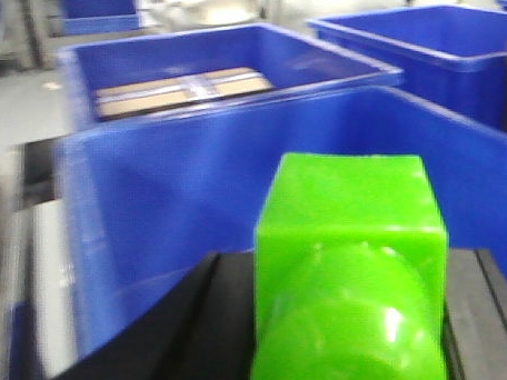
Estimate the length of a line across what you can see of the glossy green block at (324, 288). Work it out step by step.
Real span ~ 3.0 cm
Opposite edges: (256, 288), (444, 288)
Apparent span = 444 - 256 = 188 px
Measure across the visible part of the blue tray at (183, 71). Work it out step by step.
Real span ~ 35.3 cm
Opposite edges: (68, 88), (341, 50)
Apparent span = sqrt((341 - 68)**2 + (88 - 50)**2) = 276 px
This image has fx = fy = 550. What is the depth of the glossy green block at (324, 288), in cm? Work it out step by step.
Depth = focal length * real span / apparent span = 550 * 3.0 / 188 = 8.8 cm
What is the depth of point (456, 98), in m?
0.72
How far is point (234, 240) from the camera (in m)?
0.58
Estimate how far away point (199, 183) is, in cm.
54.2
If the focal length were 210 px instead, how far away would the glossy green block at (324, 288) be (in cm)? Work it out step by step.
Depth = focal length * real span / apparent span = 210 * 3.0 / 188 = 3.4 cm
